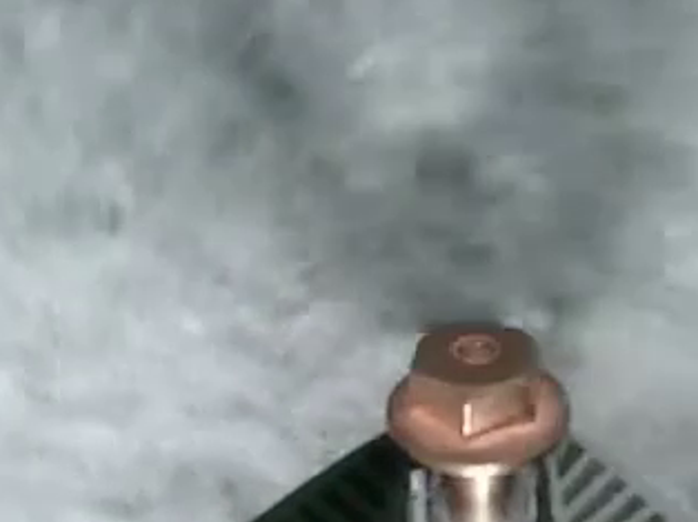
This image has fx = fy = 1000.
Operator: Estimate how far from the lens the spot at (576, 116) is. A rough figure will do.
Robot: ~11 cm.
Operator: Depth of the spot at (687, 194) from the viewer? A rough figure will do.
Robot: ~11 cm.
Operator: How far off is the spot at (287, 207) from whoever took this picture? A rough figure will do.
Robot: ~12 cm.
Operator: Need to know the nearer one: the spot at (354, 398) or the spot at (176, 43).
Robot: The spot at (176, 43).
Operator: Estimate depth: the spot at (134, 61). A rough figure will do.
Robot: ~12 cm.
